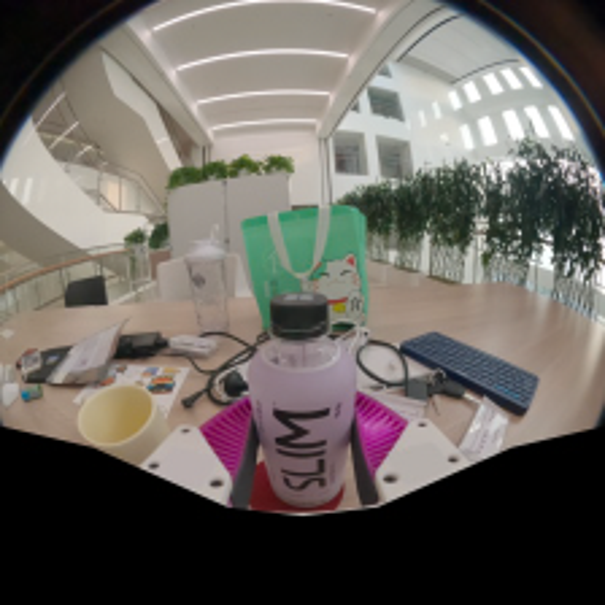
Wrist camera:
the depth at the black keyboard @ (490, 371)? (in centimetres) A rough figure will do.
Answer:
About 27 cm.
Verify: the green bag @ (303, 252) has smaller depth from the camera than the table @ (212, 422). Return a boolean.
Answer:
False
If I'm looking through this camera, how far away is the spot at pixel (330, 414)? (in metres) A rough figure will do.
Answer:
About 0.10 m.
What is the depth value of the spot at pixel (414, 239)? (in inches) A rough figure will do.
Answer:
About 119 in.
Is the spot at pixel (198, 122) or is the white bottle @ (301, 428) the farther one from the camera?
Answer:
The spot at pixel (198, 122).
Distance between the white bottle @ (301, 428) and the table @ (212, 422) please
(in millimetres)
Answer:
About 45 mm.
